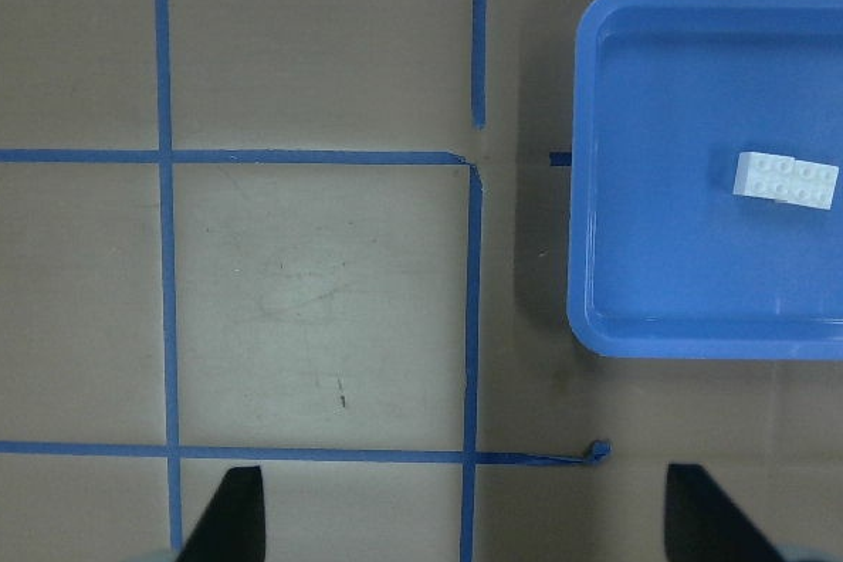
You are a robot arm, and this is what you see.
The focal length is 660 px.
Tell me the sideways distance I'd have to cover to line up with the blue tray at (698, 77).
right by 0.197 meters

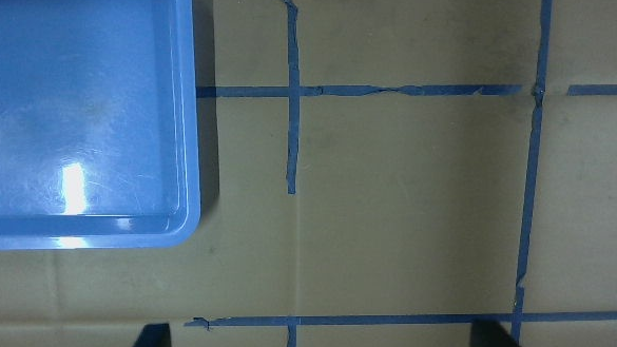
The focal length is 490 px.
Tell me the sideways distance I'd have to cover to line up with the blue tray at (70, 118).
left by 0.216 meters

